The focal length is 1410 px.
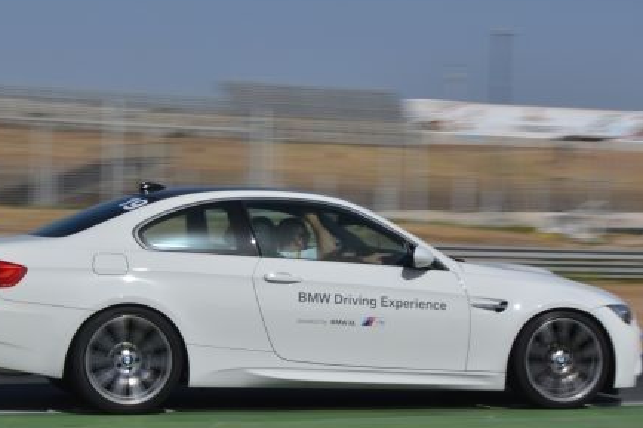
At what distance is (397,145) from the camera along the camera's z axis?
31.2m

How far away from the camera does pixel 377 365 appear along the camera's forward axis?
28.4 feet

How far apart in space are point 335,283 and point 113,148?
66.5 feet

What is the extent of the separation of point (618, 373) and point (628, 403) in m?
0.74

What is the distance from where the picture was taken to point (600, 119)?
178 ft

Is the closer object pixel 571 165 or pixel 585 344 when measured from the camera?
pixel 585 344

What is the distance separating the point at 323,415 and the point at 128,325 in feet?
4.50

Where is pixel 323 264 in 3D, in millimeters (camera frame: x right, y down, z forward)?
(13, 308, 8643)

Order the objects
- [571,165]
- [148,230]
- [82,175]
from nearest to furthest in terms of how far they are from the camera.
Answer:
[148,230]
[82,175]
[571,165]

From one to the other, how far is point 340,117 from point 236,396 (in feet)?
73.4

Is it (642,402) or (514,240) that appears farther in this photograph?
(514,240)

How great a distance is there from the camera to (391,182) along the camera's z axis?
1221 inches

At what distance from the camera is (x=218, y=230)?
8582mm

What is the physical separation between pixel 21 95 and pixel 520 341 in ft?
70.5

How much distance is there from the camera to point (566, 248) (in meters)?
23.6

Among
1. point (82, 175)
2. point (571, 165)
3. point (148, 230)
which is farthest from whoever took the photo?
point (571, 165)

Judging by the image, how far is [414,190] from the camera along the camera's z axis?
31.2m

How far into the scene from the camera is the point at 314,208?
8.83 metres

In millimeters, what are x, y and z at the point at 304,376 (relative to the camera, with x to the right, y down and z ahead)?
(-104, 982, 8529)

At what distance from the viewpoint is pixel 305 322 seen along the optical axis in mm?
8509

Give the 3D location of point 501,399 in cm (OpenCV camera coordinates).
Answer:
(119, 123, 947)

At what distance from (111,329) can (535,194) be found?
86.1ft
